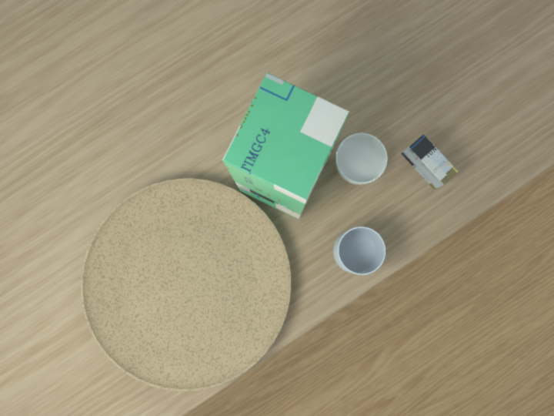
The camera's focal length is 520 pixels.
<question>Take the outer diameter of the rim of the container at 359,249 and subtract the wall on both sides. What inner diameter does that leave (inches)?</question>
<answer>around 2 inches</answer>
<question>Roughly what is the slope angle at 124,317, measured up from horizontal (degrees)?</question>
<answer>around 18 degrees</answer>
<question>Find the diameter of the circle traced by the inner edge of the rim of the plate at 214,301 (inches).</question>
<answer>around 10 inches</answer>
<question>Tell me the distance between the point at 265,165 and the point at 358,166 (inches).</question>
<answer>around 9 inches</answer>
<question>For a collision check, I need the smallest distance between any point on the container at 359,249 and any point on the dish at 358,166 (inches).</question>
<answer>around 2 inches</answer>
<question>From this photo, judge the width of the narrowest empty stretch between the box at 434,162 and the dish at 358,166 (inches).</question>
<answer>around 1 inch</answer>
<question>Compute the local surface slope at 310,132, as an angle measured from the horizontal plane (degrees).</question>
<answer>around 0 degrees</answer>
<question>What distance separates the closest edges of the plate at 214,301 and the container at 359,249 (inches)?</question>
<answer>around 2 inches</answer>
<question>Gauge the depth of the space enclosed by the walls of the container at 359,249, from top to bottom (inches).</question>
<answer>around 2 inches</answer>
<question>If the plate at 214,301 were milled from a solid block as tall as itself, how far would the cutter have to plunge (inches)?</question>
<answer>around 1 inch</answer>
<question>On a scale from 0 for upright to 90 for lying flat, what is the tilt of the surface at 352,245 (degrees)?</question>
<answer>around 90 degrees</answer>
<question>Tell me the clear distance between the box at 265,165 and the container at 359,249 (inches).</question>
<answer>around 2 inches</answer>
